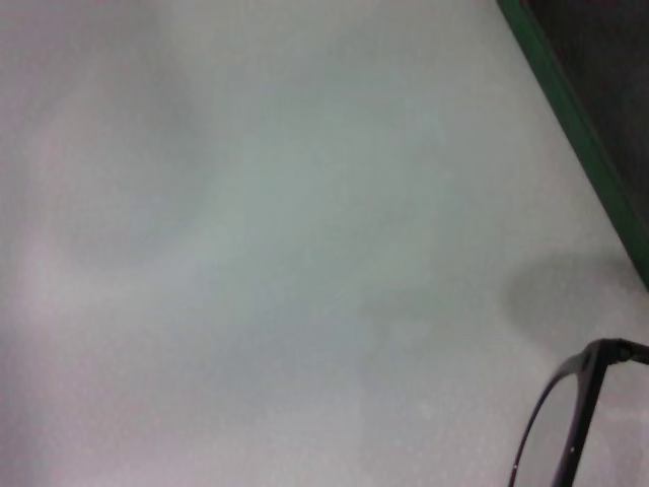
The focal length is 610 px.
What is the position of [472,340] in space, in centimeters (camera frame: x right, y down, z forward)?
(5.0, 3.4, 22.0)

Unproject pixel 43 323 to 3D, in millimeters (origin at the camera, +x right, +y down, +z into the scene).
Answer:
(-110, 30, 236)

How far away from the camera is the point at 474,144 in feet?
0.773

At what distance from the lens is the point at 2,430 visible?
0.746ft

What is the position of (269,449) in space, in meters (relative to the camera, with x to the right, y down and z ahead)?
(-0.022, 0.072, 0.218)

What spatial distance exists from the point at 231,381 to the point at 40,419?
72 mm

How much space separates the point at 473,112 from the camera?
23.9cm

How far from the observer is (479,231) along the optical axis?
22.8 centimetres

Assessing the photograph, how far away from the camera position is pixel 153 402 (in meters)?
0.225

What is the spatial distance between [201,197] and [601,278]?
0.498 ft

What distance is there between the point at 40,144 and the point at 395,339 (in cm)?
16.3

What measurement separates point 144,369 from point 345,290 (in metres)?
0.080

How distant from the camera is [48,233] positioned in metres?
0.243

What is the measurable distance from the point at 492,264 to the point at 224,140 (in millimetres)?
114

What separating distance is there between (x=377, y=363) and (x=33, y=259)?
0.457 ft

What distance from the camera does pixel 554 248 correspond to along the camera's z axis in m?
0.225

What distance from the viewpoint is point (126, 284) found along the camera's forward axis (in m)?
0.236

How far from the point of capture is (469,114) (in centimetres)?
23.8
